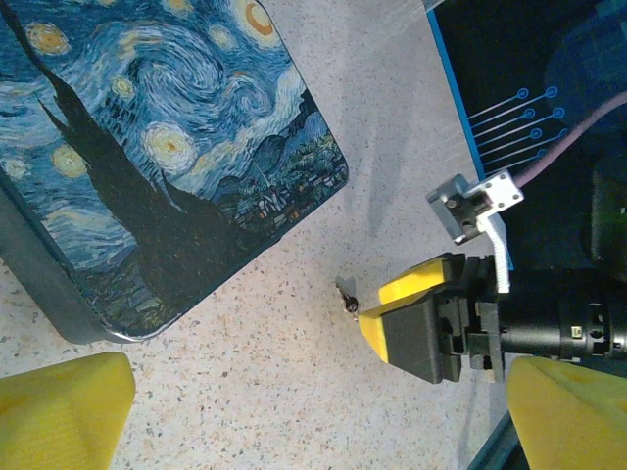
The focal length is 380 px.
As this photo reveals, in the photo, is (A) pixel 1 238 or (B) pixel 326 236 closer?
(A) pixel 1 238

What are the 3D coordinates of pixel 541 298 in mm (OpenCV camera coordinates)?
(141, 39, 234)

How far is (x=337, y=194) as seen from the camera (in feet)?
1.179

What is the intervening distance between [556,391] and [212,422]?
0.197 m

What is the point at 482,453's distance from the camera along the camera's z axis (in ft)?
1.391

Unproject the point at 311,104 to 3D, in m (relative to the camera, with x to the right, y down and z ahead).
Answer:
(-0.002, -0.082, 0.239)

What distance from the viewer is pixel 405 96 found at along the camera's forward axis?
0.522 m

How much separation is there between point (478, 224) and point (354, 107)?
23.4cm

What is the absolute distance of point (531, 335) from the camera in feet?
0.763

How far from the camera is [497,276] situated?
9.77 inches

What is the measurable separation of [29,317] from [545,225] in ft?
2.311

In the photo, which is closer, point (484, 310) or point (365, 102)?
point (484, 310)

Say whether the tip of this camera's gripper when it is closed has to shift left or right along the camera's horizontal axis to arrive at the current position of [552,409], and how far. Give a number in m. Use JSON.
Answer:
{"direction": "right", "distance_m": 0.047}

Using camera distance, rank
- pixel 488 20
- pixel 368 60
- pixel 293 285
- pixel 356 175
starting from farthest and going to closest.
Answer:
pixel 488 20
pixel 368 60
pixel 356 175
pixel 293 285

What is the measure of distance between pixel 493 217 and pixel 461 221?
20 millimetres

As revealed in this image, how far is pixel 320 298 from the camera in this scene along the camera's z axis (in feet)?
1.012

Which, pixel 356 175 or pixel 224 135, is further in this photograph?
pixel 356 175

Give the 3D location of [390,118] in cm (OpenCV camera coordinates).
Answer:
(9.6, -14.4, 47.4)

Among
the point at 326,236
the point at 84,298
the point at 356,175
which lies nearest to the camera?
the point at 84,298

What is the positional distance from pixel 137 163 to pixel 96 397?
0.097 meters

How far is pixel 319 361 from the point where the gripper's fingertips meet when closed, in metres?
0.207

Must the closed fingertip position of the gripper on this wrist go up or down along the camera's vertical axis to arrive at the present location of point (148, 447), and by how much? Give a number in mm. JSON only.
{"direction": "down", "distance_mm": 75}

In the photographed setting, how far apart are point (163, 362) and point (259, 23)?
202mm

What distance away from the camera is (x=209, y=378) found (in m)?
0.226

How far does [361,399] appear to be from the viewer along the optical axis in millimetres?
311

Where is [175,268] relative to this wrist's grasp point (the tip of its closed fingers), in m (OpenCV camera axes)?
(-0.056, -0.021, 0.057)

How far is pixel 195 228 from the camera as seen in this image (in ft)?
0.527
